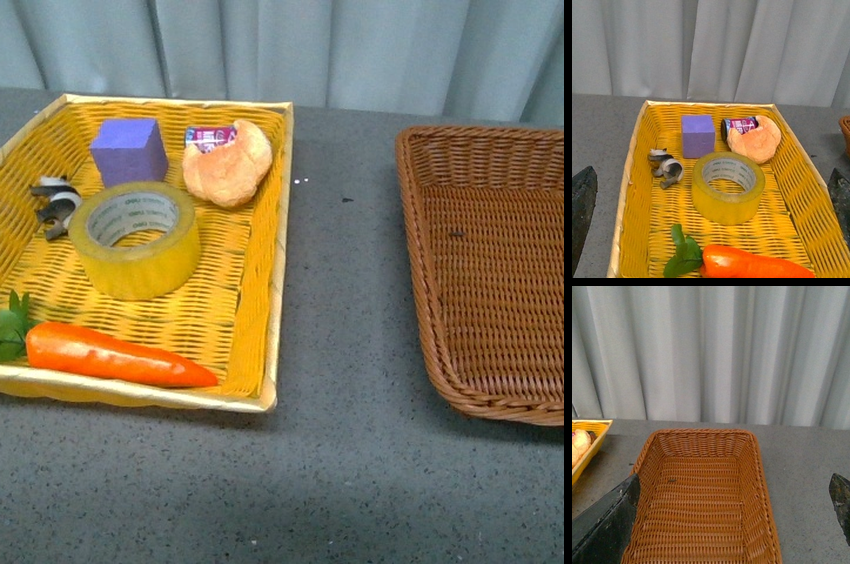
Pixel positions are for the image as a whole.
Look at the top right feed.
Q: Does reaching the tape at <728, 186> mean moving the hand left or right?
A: Right
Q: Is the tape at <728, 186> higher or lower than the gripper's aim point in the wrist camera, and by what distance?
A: Down 0.258 meters
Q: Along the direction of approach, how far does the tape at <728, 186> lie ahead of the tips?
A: 0.279 meters
